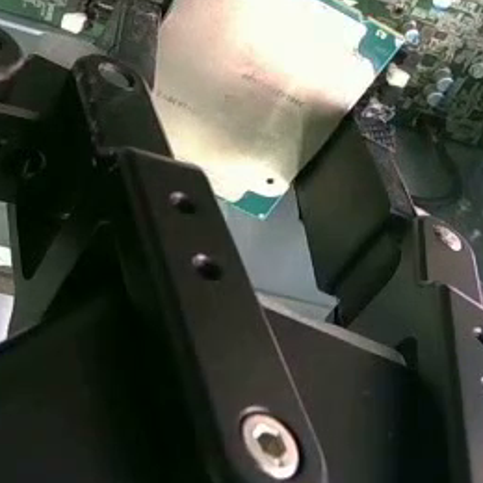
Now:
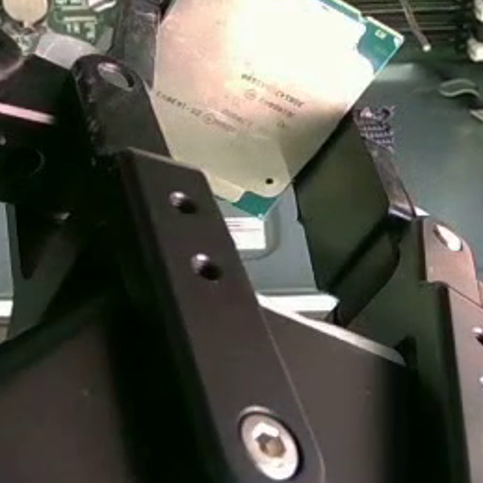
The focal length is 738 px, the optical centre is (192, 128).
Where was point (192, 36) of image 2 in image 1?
moved
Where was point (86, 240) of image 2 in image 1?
on the gripper
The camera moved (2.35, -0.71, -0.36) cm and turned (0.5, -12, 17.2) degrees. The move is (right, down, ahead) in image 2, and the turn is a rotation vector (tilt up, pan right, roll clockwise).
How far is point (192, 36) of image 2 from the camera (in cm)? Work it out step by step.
In image 1: it moved, so can't triangulate
Depth by eye ≈ 14.1 cm
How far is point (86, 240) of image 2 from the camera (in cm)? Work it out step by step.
In image 1: it moves with the camera, so can't triangulate
Depth by eye ≈ 9.3 cm
